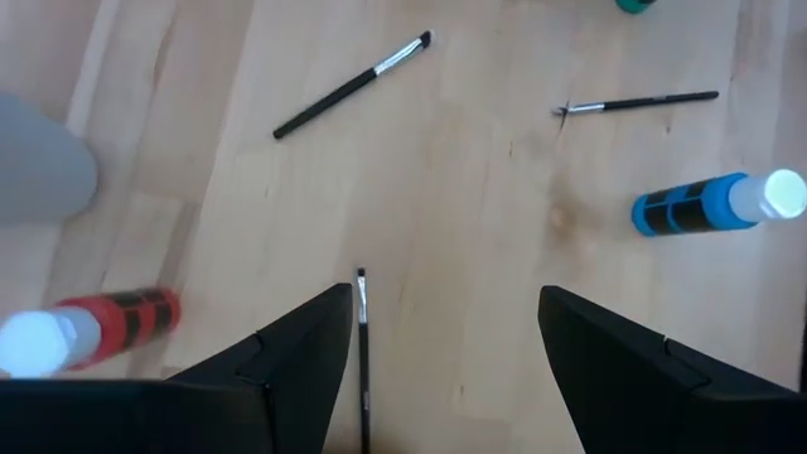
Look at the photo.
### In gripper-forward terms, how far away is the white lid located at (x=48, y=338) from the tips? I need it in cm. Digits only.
4.1

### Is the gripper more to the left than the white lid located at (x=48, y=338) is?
no

